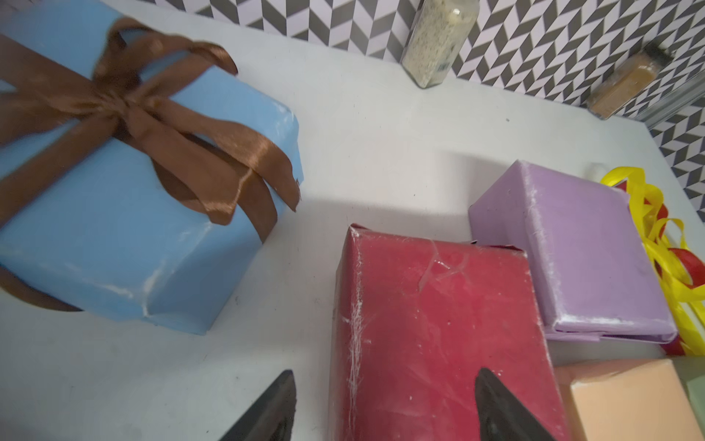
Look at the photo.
### Please say whether the dark red paper-wrapped gift box at (437, 314) lies to the right of the robot's hand.
Yep

### sideways and vertical correction to aim the gripper at the brown ribbon at (214, 178), in centimeters? No need to be exact. Use signs: + is right and down.
[-7, -6]

### The light blue box at (106, 244): still ahead of the fingertips after they advance 5 centimeters in the direction they face?
Nope

### Tell me if the light blue box at (106, 244) is further right than the fingers.
Nope

